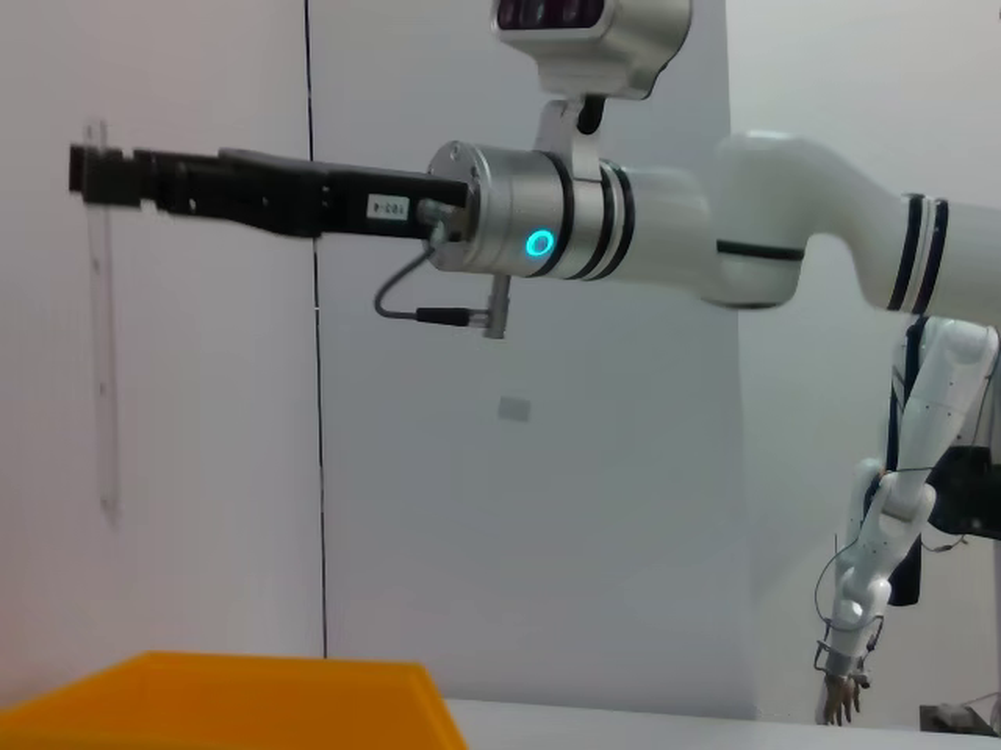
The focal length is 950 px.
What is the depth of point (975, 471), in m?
1.903
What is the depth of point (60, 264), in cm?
61.2
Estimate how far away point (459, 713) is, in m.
0.832
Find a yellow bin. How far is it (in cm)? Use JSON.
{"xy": [165, 702], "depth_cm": 56.7}
